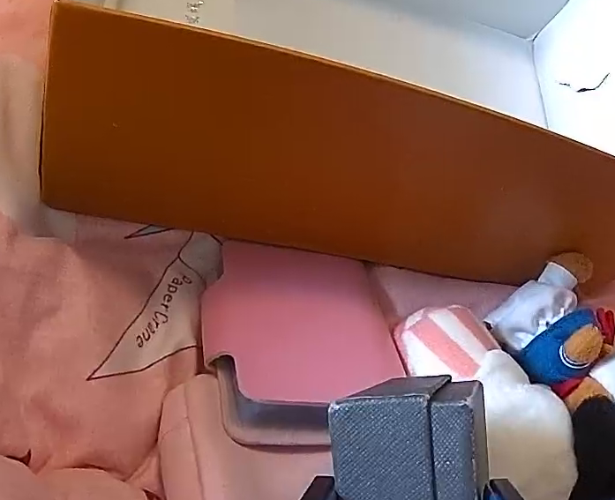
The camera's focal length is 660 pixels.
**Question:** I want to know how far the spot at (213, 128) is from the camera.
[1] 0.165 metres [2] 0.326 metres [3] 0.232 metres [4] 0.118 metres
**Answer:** [3] 0.232 metres

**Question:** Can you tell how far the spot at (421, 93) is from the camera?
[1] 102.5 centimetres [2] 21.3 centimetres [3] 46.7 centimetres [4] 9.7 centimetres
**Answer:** [2] 21.3 centimetres

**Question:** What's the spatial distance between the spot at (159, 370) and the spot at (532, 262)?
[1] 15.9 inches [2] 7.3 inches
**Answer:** [2] 7.3 inches

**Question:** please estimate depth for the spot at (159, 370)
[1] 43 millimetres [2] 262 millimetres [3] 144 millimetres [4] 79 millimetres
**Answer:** [2] 262 millimetres

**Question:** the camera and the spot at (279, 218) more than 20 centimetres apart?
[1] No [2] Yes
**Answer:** [2] Yes

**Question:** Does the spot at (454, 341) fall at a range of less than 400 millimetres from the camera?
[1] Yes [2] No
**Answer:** [1] Yes

